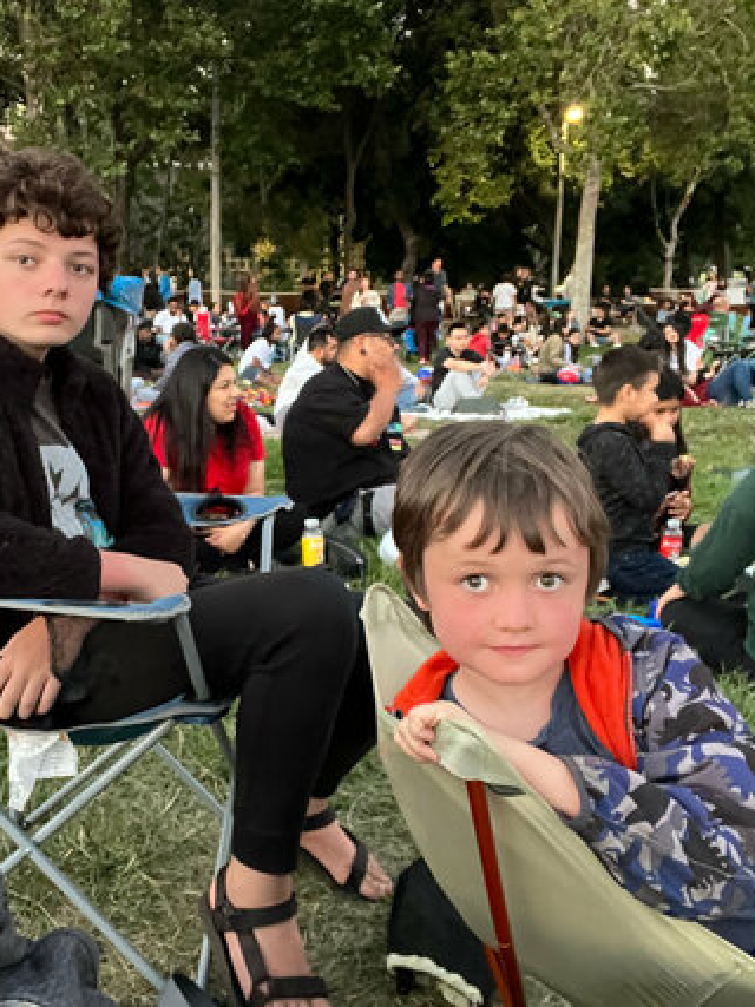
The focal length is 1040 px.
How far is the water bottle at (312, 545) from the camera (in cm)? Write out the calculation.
Endpoints: (312, 517), (311, 567)
Actual size ≈ 22.3 cm
Size in the image = √((312 - 311)² + (567 - 517)²) = 50 px
Depth = focal length · actual size / size in the image = 1040 · 22.3 / 50 = 463.8 cm
